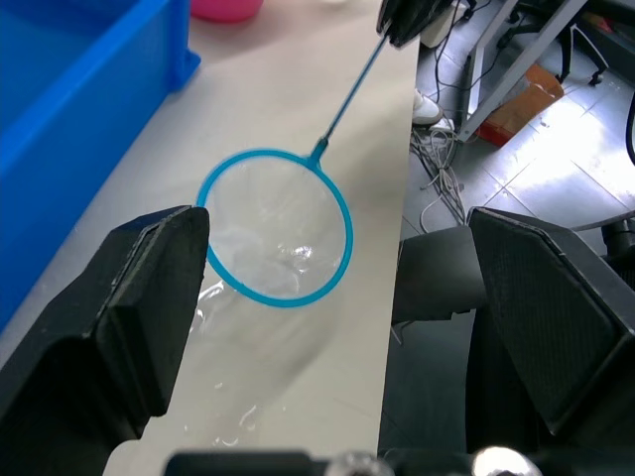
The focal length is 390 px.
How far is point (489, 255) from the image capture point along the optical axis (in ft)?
0.291

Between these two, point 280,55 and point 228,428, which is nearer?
point 228,428

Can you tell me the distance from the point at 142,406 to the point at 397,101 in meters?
0.354

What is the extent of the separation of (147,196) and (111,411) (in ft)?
0.648

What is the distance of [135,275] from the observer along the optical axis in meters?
0.062

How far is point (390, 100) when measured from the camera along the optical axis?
364 mm

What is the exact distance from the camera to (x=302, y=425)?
19.4cm

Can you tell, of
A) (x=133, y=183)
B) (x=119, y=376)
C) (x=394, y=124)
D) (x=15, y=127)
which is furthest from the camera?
(x=394, y=124)

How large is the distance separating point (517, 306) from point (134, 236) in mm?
74

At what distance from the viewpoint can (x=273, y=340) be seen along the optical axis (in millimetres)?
215

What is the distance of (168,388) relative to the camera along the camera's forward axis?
72 mm

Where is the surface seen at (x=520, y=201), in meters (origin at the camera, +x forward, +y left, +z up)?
(1.320, -0.691, 0.122)

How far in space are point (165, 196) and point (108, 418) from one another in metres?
0.196

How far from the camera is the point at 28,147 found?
14.9 cm

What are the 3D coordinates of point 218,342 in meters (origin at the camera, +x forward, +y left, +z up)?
(0.207, 0.052, -0.056)

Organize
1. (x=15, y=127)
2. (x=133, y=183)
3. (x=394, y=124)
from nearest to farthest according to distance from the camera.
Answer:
(x=15, y=127) < (x=133, y=183) < (x=394, y=124)

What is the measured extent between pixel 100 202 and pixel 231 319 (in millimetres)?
107

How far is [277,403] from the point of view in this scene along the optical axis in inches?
7.80

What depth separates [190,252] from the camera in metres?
0.083

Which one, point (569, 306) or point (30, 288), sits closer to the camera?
point (569, 306)

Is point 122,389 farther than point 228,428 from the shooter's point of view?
No

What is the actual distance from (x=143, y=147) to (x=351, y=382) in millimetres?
199

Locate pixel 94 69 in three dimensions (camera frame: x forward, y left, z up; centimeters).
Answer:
(17.4, 10.0, 7.6)
